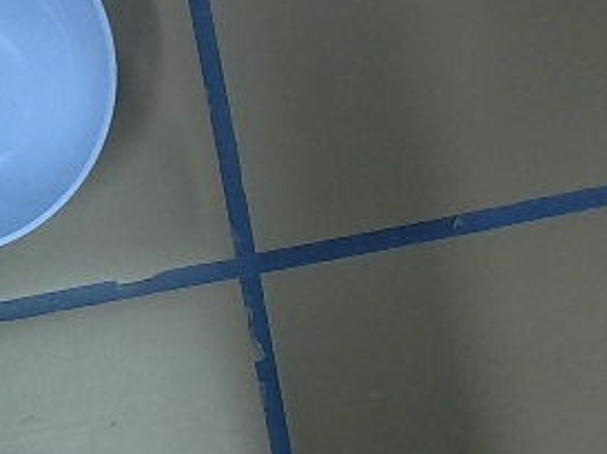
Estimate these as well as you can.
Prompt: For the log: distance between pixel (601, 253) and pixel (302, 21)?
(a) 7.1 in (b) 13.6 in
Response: a

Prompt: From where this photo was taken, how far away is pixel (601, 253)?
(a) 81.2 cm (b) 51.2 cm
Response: b

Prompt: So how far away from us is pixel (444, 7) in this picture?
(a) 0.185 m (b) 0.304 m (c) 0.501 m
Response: c

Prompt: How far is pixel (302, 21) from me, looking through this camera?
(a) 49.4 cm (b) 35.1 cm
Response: a

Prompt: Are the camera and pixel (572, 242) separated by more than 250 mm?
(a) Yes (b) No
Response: a

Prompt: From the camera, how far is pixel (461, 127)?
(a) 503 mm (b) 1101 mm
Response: a

